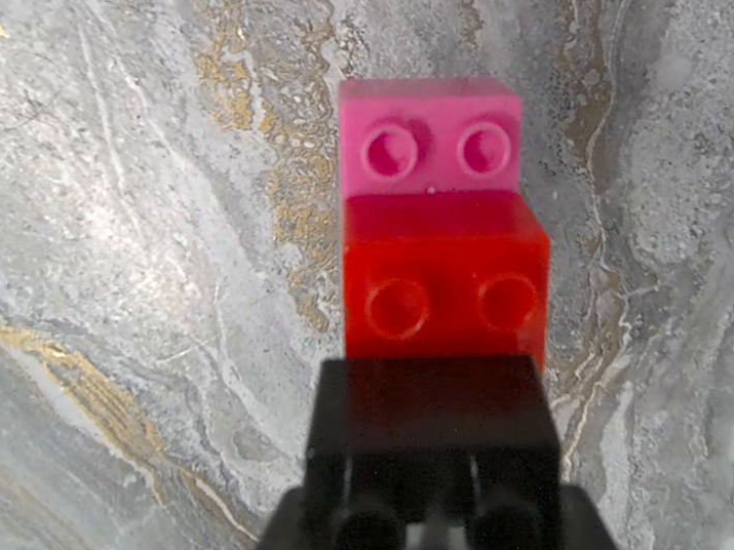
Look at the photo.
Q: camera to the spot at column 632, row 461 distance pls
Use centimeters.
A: 27.5
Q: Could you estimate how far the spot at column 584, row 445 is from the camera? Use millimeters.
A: 270
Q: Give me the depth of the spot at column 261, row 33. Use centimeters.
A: 20.0
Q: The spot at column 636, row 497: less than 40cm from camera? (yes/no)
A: yes
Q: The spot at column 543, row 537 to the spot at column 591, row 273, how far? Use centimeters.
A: 16.6
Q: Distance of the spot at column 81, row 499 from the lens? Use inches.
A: 10.1
